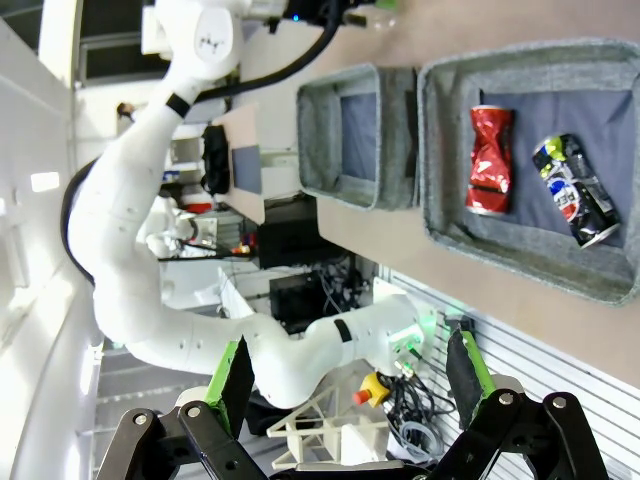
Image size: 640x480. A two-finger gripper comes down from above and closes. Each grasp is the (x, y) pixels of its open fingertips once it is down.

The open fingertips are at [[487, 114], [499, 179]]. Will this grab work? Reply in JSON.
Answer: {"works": false, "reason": "too_narrow"}

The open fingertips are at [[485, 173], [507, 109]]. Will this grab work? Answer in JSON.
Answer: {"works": false, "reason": "finger_hits_object"}

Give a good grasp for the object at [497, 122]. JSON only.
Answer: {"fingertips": [[468, 157], [524, 166]]}

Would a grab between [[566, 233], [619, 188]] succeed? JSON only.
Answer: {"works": true}

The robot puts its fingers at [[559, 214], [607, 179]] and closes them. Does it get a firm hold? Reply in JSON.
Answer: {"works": true}

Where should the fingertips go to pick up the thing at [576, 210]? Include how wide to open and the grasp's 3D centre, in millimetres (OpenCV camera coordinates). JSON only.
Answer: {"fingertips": [[555, 214], [600, 165]], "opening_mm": 77, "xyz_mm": [259, -58, 297]}

